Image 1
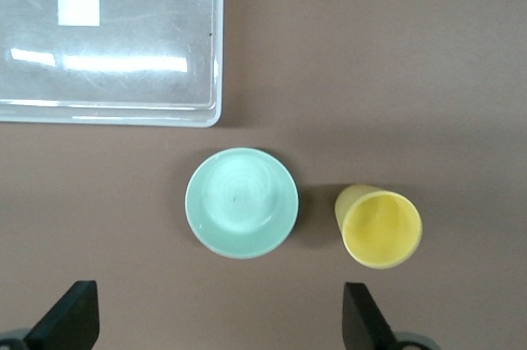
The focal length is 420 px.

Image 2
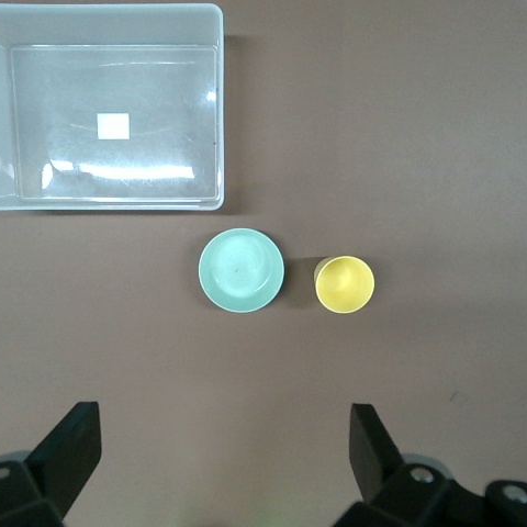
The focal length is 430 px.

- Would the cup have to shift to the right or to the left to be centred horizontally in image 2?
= left
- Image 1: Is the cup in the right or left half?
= right
